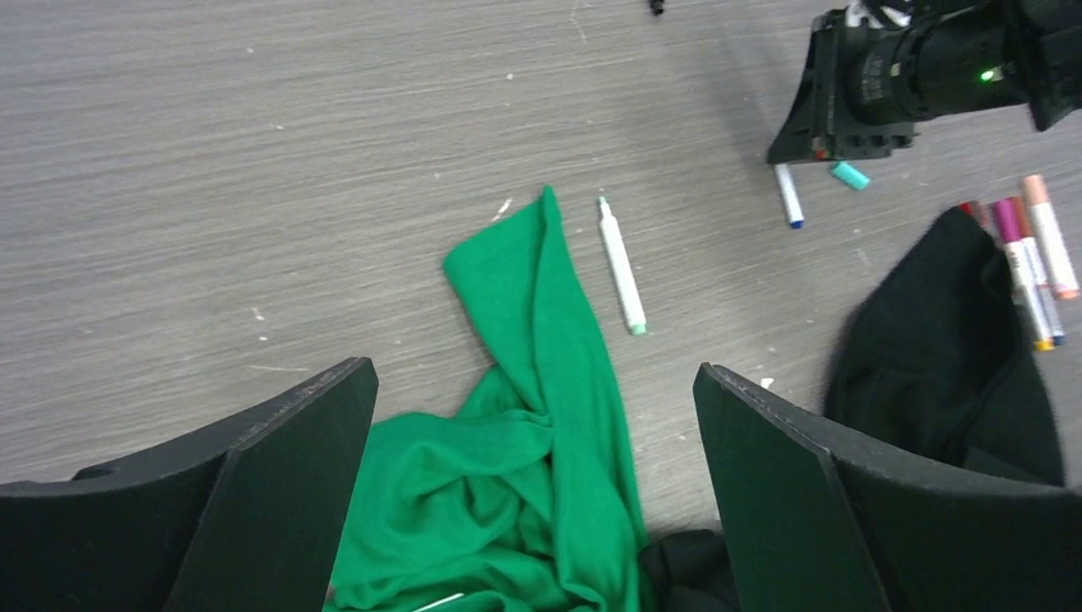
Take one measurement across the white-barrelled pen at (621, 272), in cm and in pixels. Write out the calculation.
Physical size: about 11.3 cm
Opposite edges: (600, 197), (640, 334)
Size in the image = sqrt((640 - 600)^2 + (334 - 197)^2) = 143 px
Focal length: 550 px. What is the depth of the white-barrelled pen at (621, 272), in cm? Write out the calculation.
Depth = focal length * physical size / size in the image = 550 * 11.3 / 143 = 43.5 cm
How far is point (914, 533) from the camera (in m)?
0.062
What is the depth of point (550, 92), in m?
0.458
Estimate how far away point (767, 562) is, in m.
0.102
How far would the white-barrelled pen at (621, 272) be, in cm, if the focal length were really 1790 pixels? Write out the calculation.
Depth = focal length * physical size / size in the image = 1790 * 11.3 / 143 = 141.4 cm
